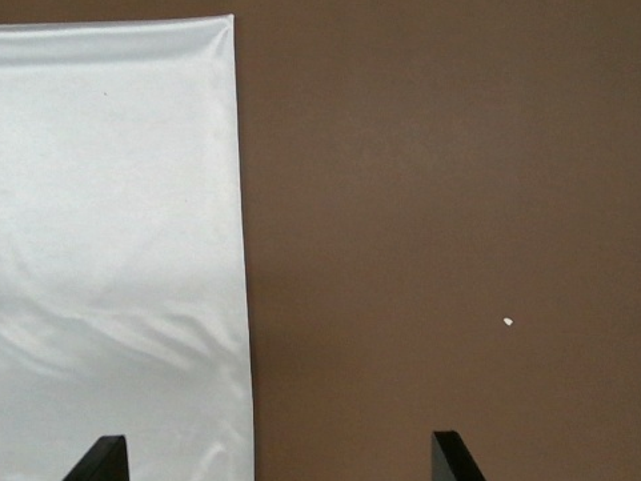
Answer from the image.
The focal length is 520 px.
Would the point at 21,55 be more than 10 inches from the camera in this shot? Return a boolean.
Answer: true
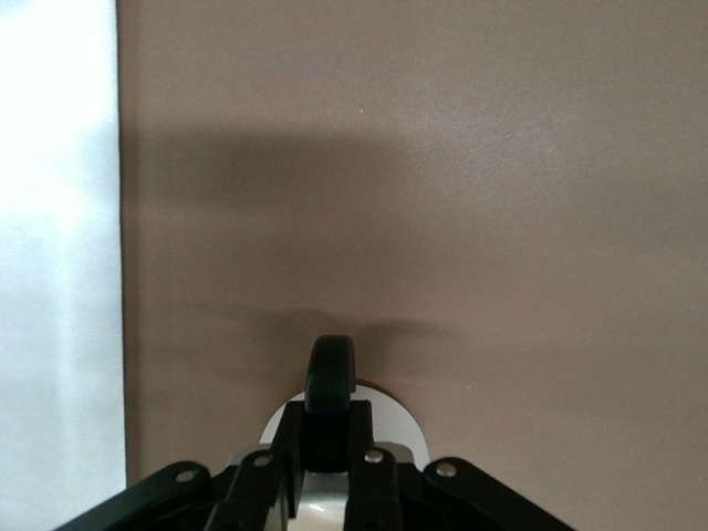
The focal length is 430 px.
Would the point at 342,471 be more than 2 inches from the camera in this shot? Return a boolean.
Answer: true
